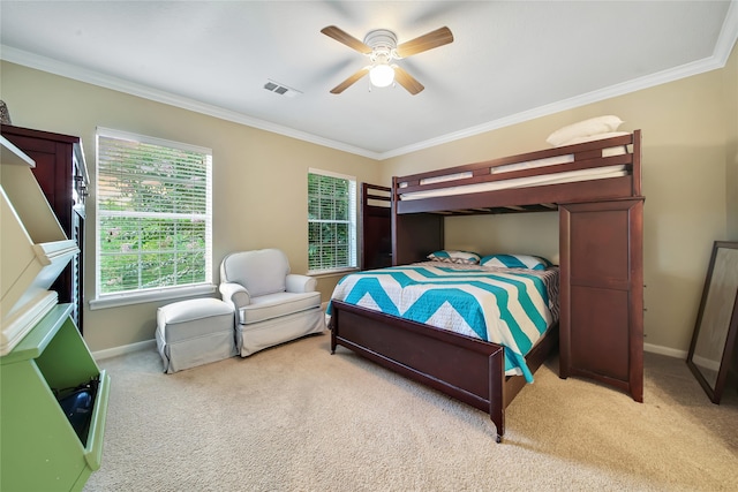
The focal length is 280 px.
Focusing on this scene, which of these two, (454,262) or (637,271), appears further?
(454,262)

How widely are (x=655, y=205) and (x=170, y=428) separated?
4.17m

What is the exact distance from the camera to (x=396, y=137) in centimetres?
418

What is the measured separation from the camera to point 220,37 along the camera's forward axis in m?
2.04

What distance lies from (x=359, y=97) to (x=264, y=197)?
166 centimetres

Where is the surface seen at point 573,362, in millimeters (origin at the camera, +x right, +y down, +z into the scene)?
(1594, 907, 2205)

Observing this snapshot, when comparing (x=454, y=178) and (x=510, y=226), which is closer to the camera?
(x=454, y=178)

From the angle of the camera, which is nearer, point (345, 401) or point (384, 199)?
point (345, 401)

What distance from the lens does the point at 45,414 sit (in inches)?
26.5

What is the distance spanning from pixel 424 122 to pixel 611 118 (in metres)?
1.94

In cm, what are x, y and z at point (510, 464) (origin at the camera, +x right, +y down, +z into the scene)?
(70, 109, 141)

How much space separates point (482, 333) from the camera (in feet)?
5.48

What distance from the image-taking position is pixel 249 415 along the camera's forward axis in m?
1.81

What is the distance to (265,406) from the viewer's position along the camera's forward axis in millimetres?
1901

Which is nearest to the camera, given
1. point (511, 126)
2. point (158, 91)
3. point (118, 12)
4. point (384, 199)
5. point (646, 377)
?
point (118, 12)

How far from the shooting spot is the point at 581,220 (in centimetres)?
215

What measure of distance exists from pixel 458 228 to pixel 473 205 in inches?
55.8

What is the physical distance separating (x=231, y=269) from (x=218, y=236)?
42cm

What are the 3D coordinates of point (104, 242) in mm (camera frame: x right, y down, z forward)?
(-2413, -32, 2582)

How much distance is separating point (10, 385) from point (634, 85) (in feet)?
14.0

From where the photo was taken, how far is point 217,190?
3.20 metres

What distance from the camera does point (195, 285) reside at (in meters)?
3.09

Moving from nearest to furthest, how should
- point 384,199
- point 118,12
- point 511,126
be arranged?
point 118,12 < point 511,126 < point 384,199
